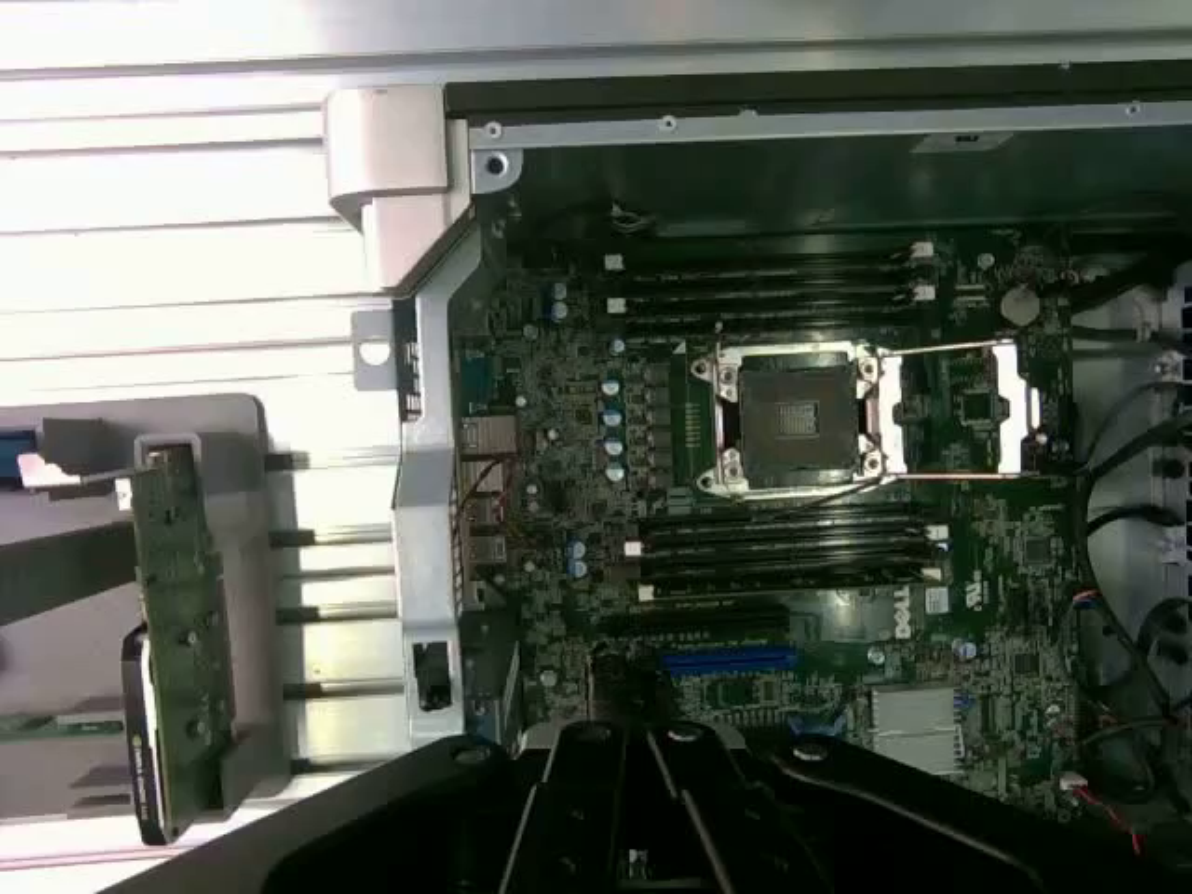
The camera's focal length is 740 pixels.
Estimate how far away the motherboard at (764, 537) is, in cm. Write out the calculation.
Actual size ≈ 24.4 cm
Edges: (763, 728), (767, 236)
Size in the image = √((767 − 763)² + (728 − 236)²) = 492 px
Depth = focal length × actual size / size in the image = 740 × 24.4 / 492 = 36.7 cm
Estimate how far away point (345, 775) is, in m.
0.379
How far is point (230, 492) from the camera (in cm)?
35.3
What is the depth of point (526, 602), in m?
0.362
